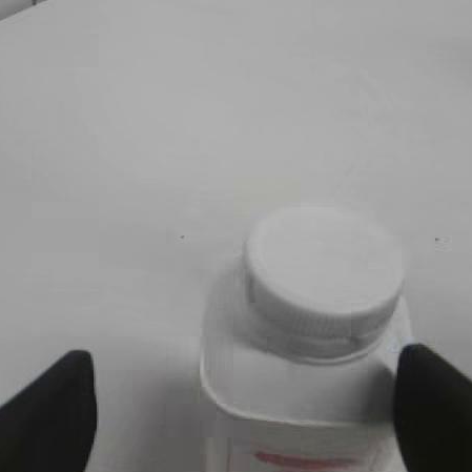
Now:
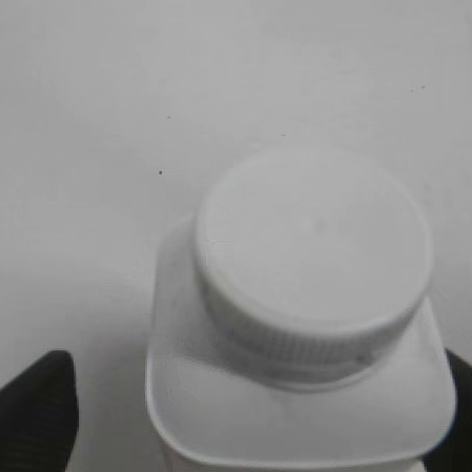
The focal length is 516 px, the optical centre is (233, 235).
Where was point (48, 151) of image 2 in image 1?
[75, 222]
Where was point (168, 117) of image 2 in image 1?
[171, 185]
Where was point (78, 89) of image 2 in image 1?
[94, 171]
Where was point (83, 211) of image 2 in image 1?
[110, 267]
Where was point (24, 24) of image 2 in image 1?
[43, 123]
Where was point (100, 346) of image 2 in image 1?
[137, 372]
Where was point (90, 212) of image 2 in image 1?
[116, 267]
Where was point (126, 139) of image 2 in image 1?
[139, 206]
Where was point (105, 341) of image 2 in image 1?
[141, 368]
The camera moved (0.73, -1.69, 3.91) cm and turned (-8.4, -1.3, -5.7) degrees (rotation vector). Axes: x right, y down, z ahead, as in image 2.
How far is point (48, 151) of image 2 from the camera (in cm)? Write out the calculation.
Same point in image 1: (75, 222)
Lens distortion: small
Without the rotation = (75, 222) rotated by (8.4, 1.3, 5.7) degrees = (91, 131)
Shift in x = 91 - 48 = 43 px
Pixels from centre = 91 - 233 = -142 px
Depth = (focal length · move right - pixels from centre · move ahead) / shift = (516 · 0.73 - (-142) · 3.91) / 43 = (376.68 - (-555.22)) / 43 = 931.9 / 43 = 21.7 cm
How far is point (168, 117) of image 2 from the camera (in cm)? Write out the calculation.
Same point in image 1: (171, 185)
Lens distortion: small
Without the rotation = (171, 185) rotated by (8.4, 1.3, 5.7) degrees = (191, 102)
Shift in x = 191 - 168 = 23 px
Pixels from centre = 191 - 233 = -42 px
Depth = (focal length · move right - pixels from centre · move ahead) / shift = (516 · 0.73 - (-42) · 3.91) / 23 = (376.68 - (-164.22)) / 23 = 540.9 / 23 = 23.5 cm
